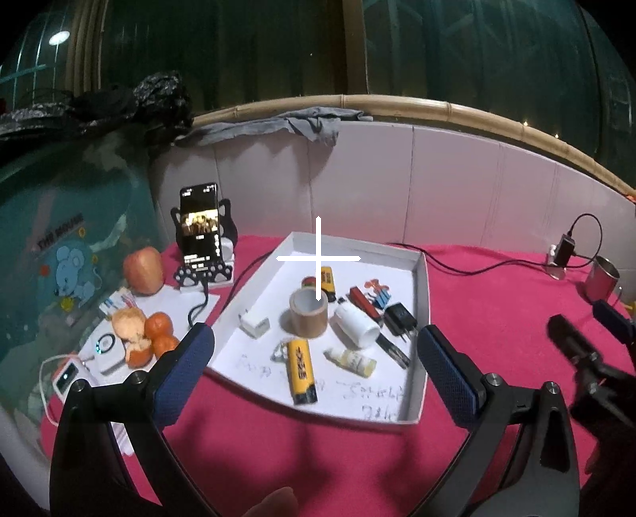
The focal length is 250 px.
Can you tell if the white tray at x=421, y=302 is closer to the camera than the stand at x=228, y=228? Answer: yes
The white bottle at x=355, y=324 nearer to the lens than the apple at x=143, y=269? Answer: yes
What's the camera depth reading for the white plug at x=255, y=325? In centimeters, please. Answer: The depth is 29.5 cm.
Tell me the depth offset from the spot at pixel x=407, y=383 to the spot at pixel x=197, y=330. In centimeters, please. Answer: My estimate is -15.5 cm.
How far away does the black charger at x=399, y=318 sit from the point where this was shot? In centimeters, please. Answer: About 30.6 cm from the camera.
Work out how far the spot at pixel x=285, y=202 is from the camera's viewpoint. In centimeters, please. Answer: 48.7 cm, roughly.
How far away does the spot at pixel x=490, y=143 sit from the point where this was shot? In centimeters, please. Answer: That's 36.0 cm.
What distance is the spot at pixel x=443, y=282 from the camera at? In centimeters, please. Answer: That's 39.5 cm.
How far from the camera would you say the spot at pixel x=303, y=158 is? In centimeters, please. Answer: Maybe 43.6 cm.
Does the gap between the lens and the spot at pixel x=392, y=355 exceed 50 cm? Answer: no
